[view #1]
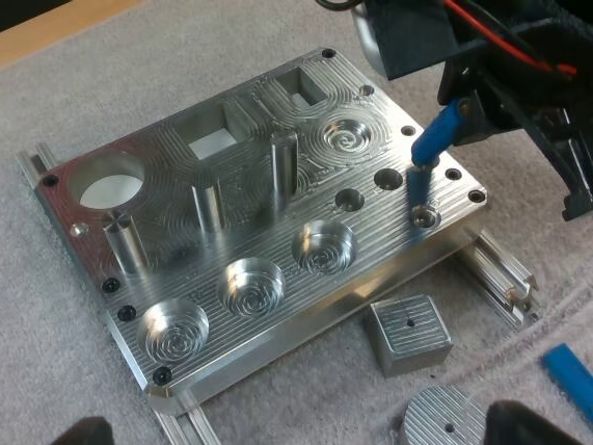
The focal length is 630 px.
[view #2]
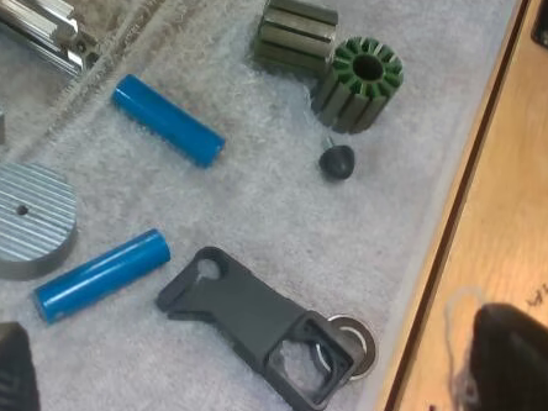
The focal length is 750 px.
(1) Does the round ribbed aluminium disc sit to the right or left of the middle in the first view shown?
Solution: right
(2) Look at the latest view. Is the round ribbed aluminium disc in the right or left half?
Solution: left
